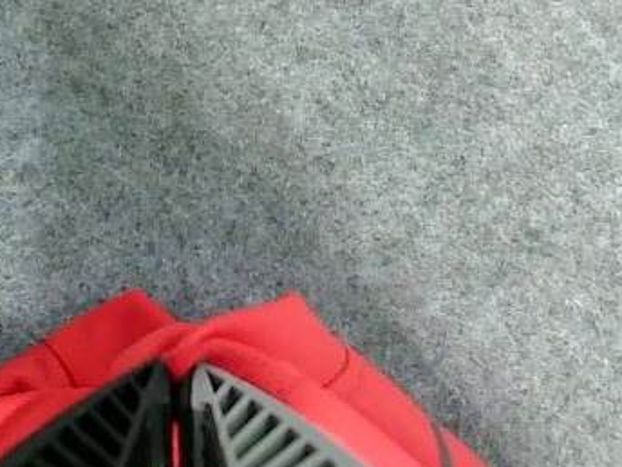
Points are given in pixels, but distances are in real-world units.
direct distance the spot at pixel x=46, y=44–the spot at pixel x=516, y=154: 136 millimeters.
the spot at pixel x=478, y=326 to the spot at pixel x=617, y=64 straight line: 91 millimeters.
depth to the spot at pixel x=46, y=44: 211 millimeters.
measured depth of the spot at pixel x=170, y=47: 222 millimeters.
the spot at pixel x=313, y=2 z distance from camera: 235 millimeters.
Euclidean distance the spot at pixel x=534, y=424 to the spot at pixel x=170, y=47: 147 millimeters.
the spot at pixel x=478, y=326 camera depth: 240 millimeters.
the spot at pixel x=534, y=424 depth (from camera): 244 millimeters.
